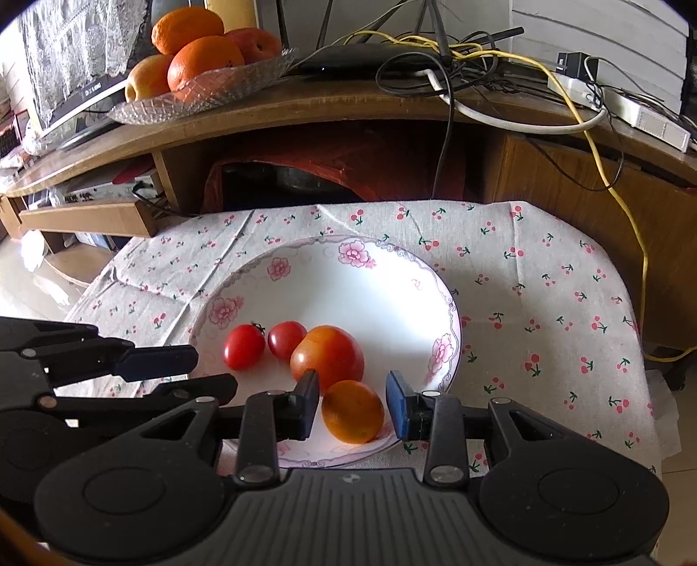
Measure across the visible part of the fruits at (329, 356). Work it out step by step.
Physical size ≈ 4.3 cm
Opposite edges: (291, 370), (359, 346)
Size in the image = sqrt((359 - 291)^2 + (370 - 346)^2) = 72 px
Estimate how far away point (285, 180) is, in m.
0.412
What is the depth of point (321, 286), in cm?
26.2
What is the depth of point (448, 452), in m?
0.065
